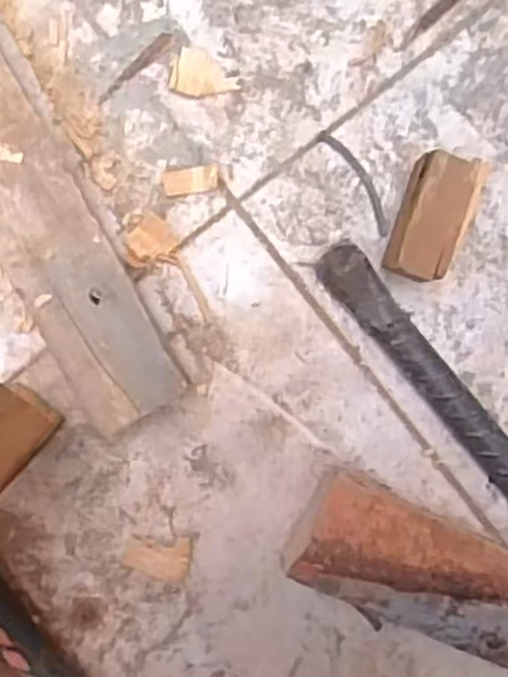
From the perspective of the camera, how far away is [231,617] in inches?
17.62

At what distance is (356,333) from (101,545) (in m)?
0.183

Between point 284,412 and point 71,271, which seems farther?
point 284,412

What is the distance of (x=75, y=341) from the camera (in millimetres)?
410

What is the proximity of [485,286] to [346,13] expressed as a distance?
16.9 cm

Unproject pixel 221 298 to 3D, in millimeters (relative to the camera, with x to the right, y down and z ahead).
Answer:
(-18, -22, 450)

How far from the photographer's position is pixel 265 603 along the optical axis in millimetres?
449

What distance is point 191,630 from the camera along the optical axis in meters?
0.446

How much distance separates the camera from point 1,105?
0.407 m

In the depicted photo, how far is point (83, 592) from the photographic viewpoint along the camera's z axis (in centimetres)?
44.6

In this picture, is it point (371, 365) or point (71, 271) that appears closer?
point (71, 271)

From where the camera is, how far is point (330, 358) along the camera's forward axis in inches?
17.75

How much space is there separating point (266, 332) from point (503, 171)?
15.9cm

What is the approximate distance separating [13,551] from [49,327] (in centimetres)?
13.0

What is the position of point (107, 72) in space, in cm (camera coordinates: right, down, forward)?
(-8.1, -14.6, 44.7)

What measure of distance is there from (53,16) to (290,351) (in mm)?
226

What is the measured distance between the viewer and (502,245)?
0.454 meters

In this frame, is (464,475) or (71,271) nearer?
(71,271)

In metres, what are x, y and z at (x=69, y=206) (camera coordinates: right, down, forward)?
(-0.093, -0.066, 0.410)

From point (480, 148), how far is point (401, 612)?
0.830 ft

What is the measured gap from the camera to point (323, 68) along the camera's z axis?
451 millimetres
